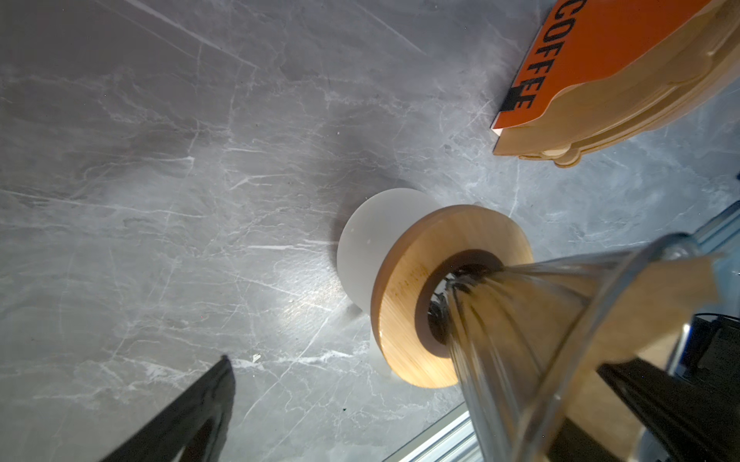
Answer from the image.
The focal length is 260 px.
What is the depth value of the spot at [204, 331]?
19.8cm from the camera.
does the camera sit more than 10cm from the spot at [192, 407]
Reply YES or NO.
NO
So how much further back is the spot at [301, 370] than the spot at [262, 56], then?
6.5cm farther.
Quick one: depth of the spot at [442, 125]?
It's 21.9cm away.
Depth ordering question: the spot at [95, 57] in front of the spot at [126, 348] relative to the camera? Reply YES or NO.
YES
